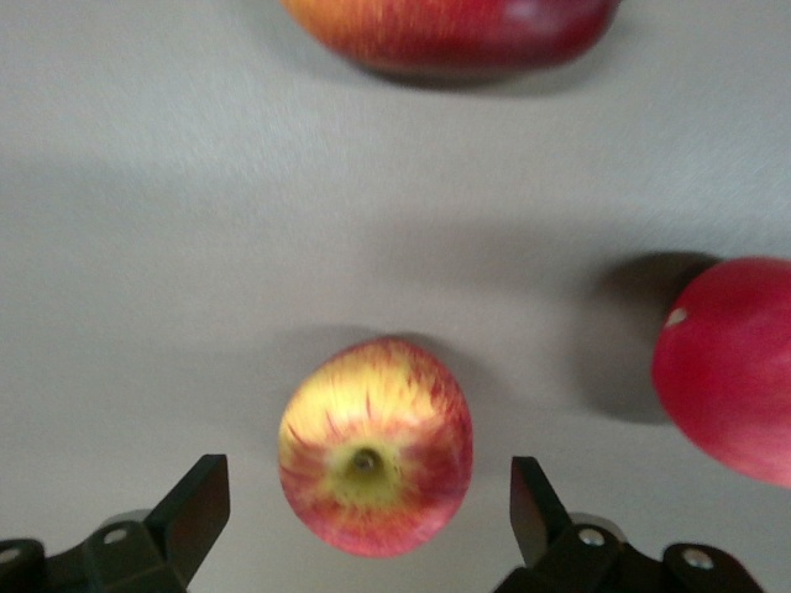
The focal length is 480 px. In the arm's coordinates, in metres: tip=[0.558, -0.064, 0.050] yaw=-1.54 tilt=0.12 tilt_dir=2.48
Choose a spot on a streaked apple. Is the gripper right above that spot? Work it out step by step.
Streaked apple: at (375, 447)
Where the gripper would land: (369, 482)
Offset right in the image ~ 0.003 m
Offset up in the image ~ 0.014 m
Image right, in the arm's axes = (cos(yaw), sin(yaw)) = (cos(-1.54), sin(-1.54)) = (0.031, -1.000)
Image up, in the arm's axes = (-sin(yaw), cos(yaw)) = (1.000, 0.031)
Move = offset right * image right + offset up * image up = 0.003 * (0.031, -1.000) + 0.014 * (1.000, 0.031) = (0.014, -0.003) m
Target = tip + move = (0.558, -0.064) + (0.014, -0.003) = (0.572, -0.067) m
Distance to move = sqrt(0.014**2 + (-0.003)**2) = 0.014 m
Lined up (within 0.02 m)? 0.014 < 0.02, so yes
